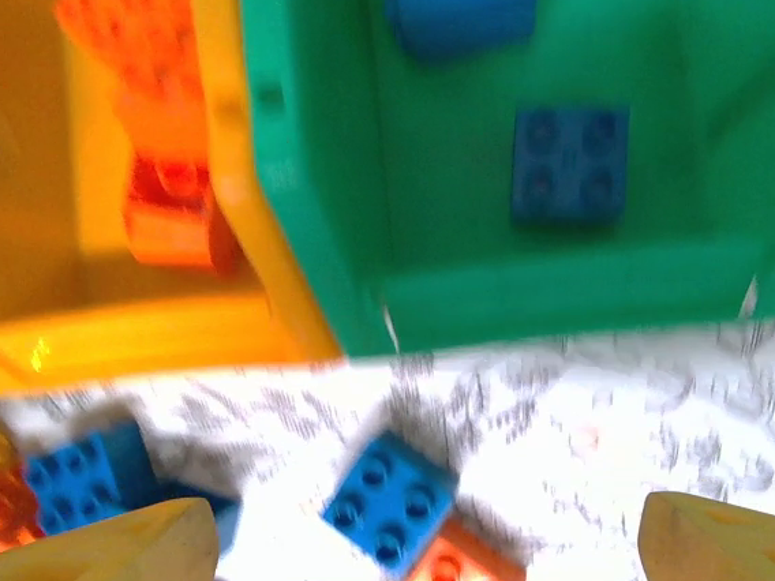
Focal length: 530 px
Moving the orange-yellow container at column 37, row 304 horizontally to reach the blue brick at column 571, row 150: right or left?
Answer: right
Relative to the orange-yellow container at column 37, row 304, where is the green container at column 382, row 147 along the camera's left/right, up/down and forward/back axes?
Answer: 4.6 inches to the right, 2.0 inches up, 0.1 inches back
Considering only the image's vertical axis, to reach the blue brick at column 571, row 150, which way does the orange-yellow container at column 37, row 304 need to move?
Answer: up
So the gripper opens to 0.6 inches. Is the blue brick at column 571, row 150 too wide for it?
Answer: yep
